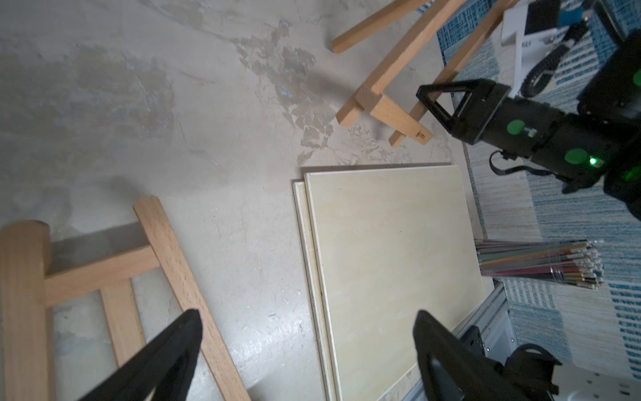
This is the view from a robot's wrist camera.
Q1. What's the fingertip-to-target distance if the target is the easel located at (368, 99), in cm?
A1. 20.6 cm

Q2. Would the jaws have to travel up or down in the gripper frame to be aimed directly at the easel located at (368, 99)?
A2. up

